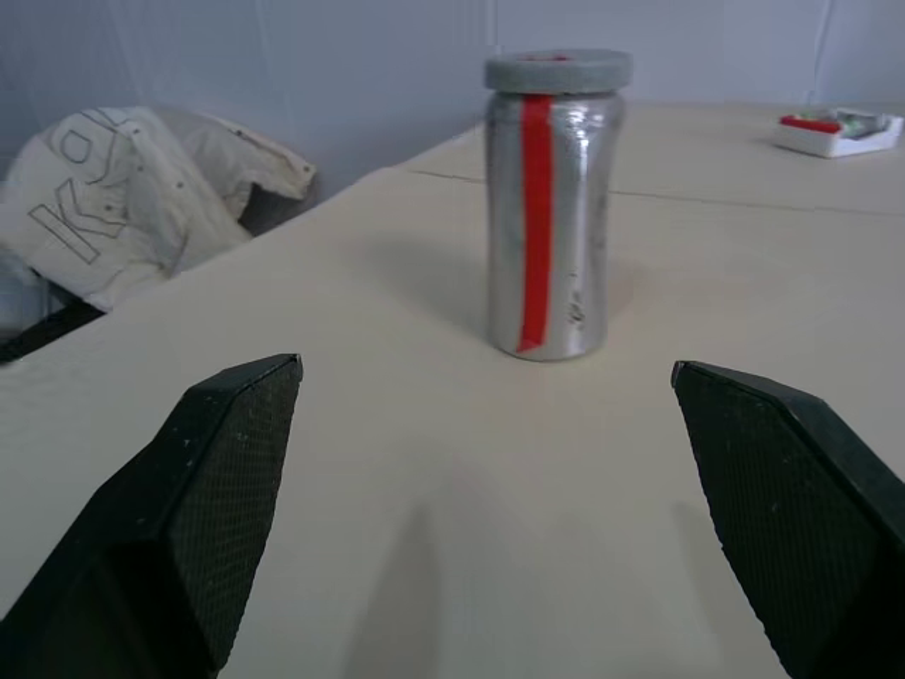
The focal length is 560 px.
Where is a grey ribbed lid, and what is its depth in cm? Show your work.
Pixel: (557, 71)
Opposite edges: (485, 72), (631, 72)
Size in pixels = 631 - 485 = 146 px
True size ≈ 4.9 cm
Depth = focal length * true size / size in pixels = 560 * 4.9 / 146 = 18.8 cm
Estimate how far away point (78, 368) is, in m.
0.228
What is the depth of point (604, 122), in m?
0.187
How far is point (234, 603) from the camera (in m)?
0.071
